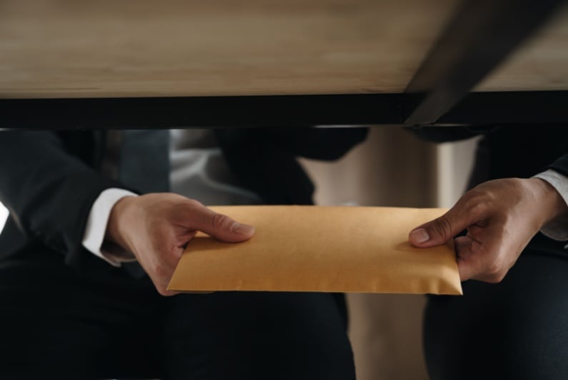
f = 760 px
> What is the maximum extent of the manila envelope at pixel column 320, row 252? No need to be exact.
Approx. 24 cm
